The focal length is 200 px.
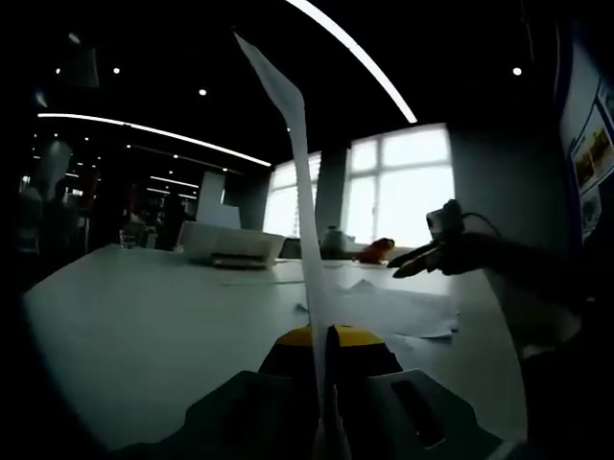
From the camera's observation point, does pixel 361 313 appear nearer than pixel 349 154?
Yes

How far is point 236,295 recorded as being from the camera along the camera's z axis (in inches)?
14.86

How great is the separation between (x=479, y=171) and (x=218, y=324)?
272.2 cm

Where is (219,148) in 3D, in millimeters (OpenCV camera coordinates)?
(-2047, -1621, 3368)

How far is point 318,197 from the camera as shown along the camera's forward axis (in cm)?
358.6

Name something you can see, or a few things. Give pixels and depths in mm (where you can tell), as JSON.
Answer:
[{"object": "printer", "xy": [233, 245], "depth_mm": 765}, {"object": "worktop", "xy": [144, 316]}]

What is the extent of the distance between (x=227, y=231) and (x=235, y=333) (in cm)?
58.1

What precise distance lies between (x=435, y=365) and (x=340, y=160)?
3475mm

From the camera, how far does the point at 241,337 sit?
0.695 ft

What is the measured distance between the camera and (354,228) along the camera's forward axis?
10.072ft

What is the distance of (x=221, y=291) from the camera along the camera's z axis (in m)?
0.380

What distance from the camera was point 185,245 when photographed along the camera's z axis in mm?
638

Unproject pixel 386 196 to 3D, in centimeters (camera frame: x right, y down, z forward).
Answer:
(89.2, -47.5, 275.1)

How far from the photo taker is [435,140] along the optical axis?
2.275 m

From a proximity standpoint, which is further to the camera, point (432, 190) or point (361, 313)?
point (432, 190)

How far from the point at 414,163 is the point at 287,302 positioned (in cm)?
270.2

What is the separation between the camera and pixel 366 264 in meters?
1.412

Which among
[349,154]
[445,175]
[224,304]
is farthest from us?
[349,154]
